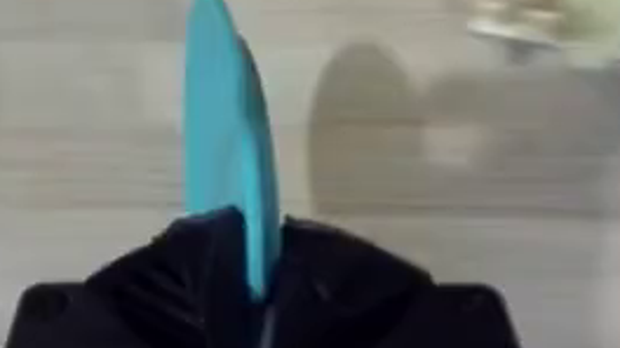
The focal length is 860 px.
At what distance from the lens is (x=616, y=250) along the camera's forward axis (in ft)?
1.467

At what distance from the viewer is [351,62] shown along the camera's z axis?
45.3 centimetres

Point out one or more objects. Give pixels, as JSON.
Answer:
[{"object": "teal plate", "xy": [231, 146]}]

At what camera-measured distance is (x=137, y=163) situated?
0.461 m

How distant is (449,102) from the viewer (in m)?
0.451

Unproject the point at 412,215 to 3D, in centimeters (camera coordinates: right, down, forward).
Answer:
(5.3, 2.1, 45.3)

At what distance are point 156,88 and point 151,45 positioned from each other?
2.3 cm

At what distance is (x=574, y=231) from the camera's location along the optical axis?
1.470 feet

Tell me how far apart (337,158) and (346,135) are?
13 mm

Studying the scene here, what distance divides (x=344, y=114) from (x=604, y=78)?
0.132m

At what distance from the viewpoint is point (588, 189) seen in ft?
1.468

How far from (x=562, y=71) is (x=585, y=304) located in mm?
119

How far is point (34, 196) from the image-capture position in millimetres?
465

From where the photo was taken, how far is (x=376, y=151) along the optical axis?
0.453 metres

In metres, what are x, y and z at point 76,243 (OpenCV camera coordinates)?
(-0.128, 0.038, 0.463)
